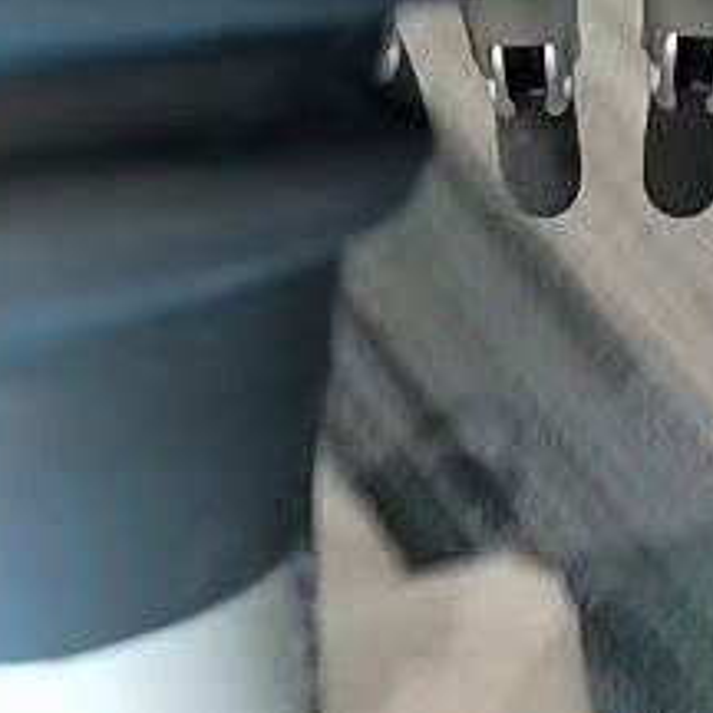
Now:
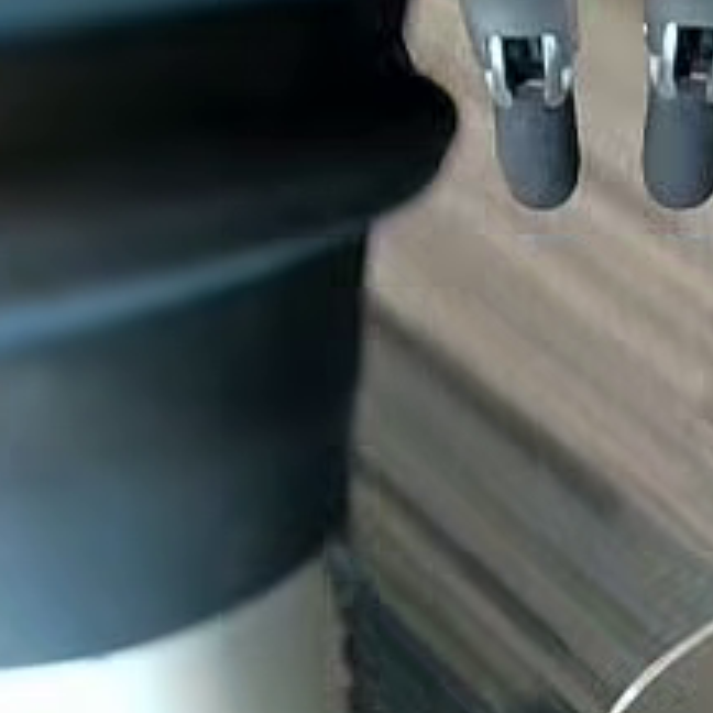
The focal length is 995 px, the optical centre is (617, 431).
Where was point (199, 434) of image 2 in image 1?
on the gripper
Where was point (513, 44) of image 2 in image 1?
on the gripper
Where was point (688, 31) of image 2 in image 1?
on the gripper
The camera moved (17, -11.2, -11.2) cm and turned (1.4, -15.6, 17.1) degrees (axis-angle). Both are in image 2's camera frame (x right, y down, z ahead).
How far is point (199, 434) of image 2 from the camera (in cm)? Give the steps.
Same point in image 1: it moves with the camera, so can't triangulate
Depth by eye ≈ 6.0 cm
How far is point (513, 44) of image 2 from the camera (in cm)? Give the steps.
Same point in image 1: it moves with the camera, so can't triangulate
Depth by eye ≈ 14.0 cm
